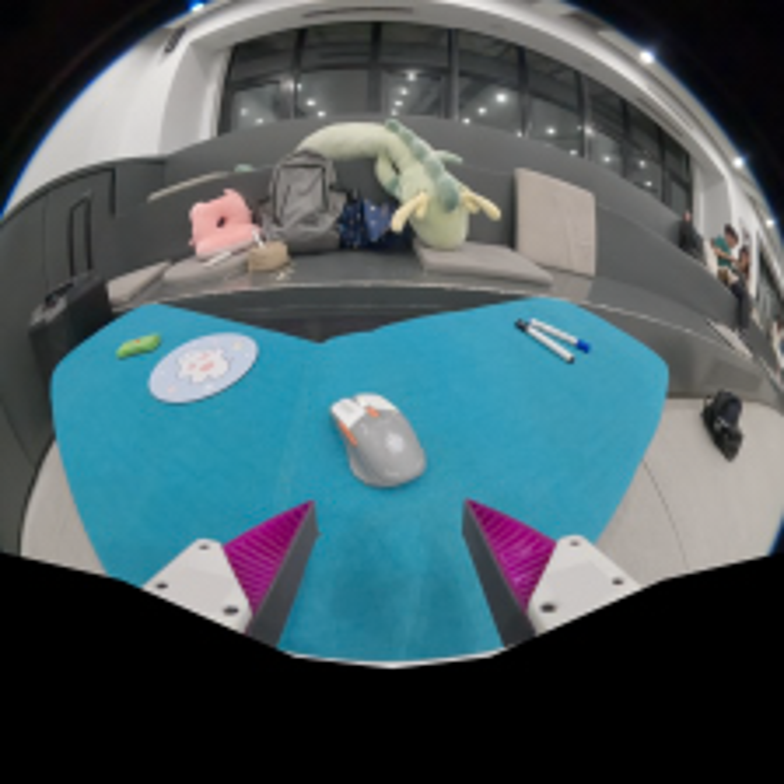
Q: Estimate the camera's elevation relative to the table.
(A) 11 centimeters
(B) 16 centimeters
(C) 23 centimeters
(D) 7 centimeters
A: C
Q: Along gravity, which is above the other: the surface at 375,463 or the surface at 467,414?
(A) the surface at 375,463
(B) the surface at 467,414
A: A
